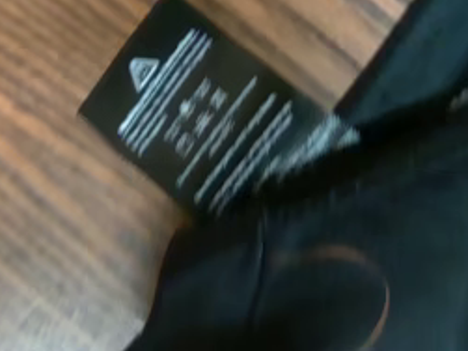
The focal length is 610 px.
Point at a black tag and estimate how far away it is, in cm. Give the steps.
Location: (196, 112)
Opposite edges: (120, 53), (273, 172)
Size in pixels = √((273 - 120)² + (172 - 53)²) = 194 px
Physical size ≈ 3.7 cm
Distance from the camera = focal length · physical size / size in pixels = 610 · 3.7 / 194 = 11.6 cm
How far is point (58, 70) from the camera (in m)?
0.12
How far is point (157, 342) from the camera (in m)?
0.13
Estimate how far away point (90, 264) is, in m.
0.13
